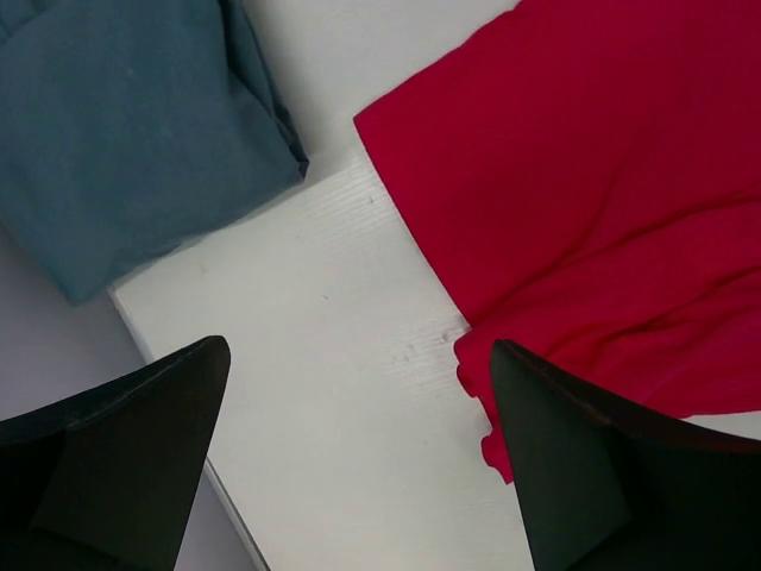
fingers to the red cloth located at 568,165 forward along the tool axis: 183mm
the red cloth located at 568,165 lateral side vs the fingertips: right
